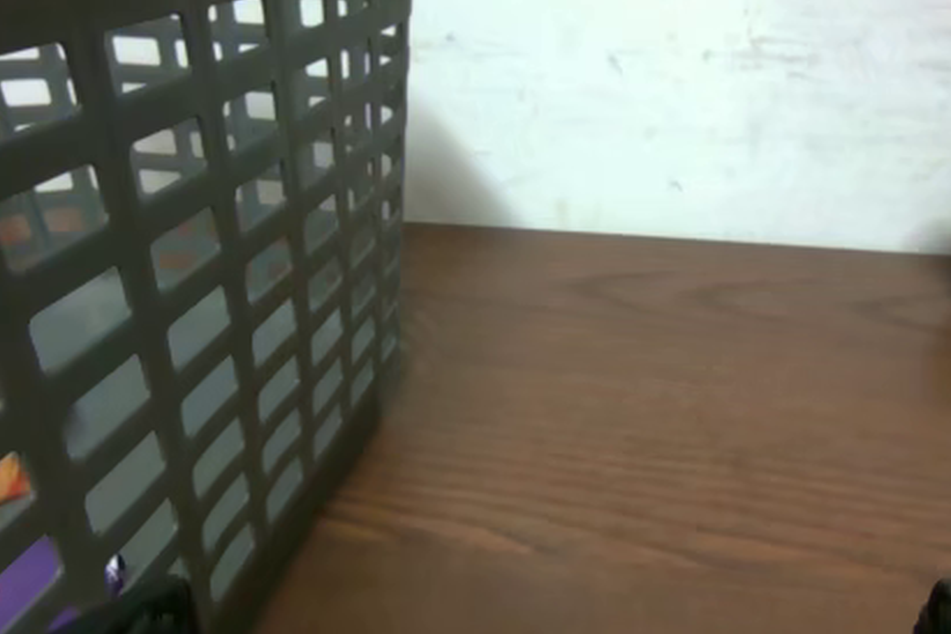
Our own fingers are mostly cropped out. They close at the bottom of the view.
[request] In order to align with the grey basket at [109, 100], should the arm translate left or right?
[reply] Left.
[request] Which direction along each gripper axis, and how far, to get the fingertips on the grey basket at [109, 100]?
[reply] Left by 86 millimeters, up by 52 millimeters, forward by 81 millimeters.
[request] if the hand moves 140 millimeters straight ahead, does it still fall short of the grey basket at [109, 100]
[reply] No.
